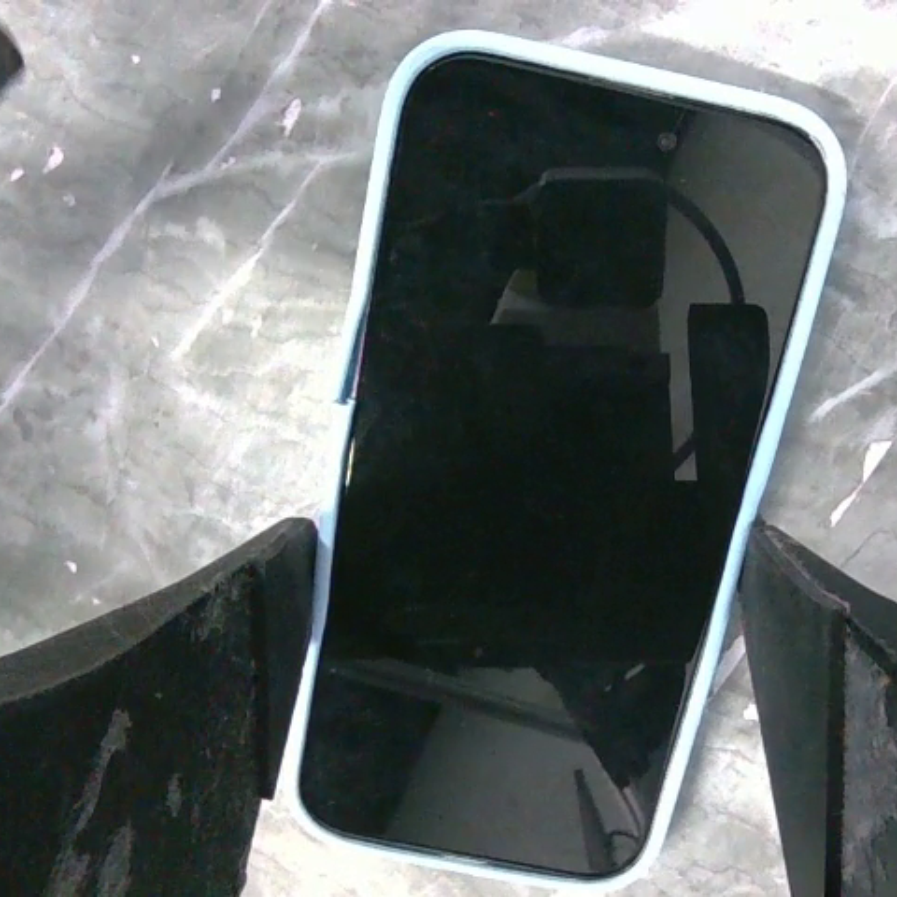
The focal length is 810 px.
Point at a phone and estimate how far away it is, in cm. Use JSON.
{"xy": [602, 206], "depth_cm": 12.9}
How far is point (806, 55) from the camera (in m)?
0.137
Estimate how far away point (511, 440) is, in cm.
14.0
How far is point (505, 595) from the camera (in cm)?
14.7
